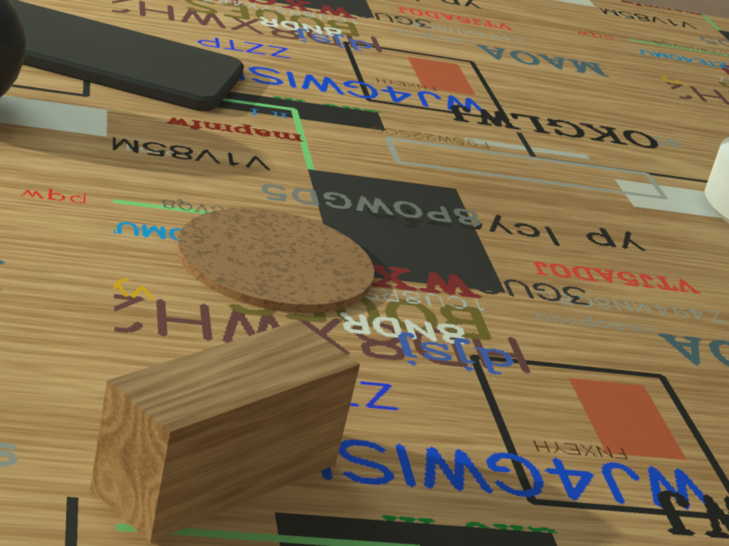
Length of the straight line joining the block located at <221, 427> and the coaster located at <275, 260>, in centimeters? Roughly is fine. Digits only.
19
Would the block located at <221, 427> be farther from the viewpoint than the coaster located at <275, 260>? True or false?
False.
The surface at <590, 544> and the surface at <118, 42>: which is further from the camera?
surface at <118, 42>
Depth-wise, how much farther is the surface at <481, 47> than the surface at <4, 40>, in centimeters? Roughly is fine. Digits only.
30
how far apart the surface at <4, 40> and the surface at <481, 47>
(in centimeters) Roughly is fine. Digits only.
39
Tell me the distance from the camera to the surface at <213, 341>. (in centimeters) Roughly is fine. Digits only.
56
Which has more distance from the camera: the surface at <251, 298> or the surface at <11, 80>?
surface at <11, 80>
